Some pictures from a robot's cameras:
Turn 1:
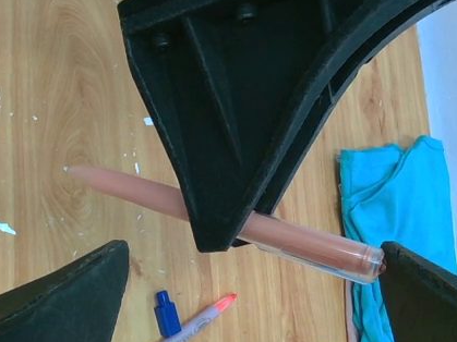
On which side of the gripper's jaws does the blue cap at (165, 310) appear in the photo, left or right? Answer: Left
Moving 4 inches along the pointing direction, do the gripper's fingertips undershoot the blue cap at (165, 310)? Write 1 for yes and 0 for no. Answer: 0
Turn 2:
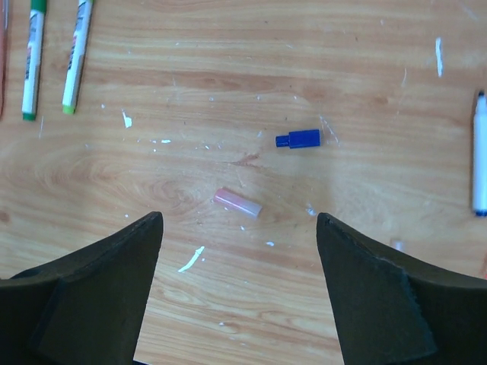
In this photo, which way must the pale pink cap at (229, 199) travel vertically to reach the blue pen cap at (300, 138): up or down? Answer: Up
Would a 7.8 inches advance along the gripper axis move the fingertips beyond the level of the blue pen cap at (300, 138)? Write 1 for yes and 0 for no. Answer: 1
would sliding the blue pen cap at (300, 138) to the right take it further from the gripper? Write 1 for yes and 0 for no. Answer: 1
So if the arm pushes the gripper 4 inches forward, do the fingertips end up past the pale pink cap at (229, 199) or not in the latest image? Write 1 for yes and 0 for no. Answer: 1
